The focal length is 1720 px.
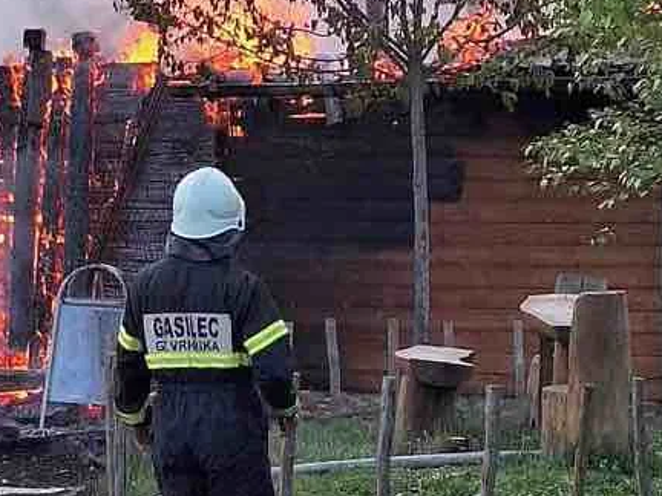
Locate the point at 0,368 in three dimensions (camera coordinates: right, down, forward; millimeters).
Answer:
(-3653, 1333, 18906)

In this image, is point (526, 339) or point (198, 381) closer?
point (198, 381)

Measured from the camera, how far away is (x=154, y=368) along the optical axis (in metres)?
7.12

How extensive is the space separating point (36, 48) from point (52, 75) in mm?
365

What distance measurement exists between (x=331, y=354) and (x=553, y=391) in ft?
16.9

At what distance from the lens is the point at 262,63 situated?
58.4ft

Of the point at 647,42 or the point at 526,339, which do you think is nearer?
the point at 647,42

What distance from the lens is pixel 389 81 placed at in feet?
57.0

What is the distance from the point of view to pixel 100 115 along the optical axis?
63.1 ft

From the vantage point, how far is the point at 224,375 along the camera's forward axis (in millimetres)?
7031

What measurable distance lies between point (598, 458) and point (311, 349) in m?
8.07

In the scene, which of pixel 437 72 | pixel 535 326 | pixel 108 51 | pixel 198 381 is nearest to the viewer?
pixel 198 381

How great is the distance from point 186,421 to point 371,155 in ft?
42.1

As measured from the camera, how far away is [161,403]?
7135mm

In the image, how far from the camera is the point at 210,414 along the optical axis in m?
7.01

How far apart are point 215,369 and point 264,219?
12717 mm

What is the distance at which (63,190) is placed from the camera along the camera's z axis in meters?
19.2

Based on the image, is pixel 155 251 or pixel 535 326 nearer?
pixel 535 326

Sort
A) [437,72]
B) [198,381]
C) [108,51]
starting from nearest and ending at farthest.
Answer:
[198,381]
[437,72]
[108,51]

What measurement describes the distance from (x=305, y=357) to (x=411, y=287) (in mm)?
1441

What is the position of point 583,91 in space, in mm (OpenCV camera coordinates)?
(2670, -1671, 18467)

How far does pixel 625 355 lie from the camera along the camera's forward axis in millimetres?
11854

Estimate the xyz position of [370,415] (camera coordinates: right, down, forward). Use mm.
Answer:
(387, 1682, 17381)
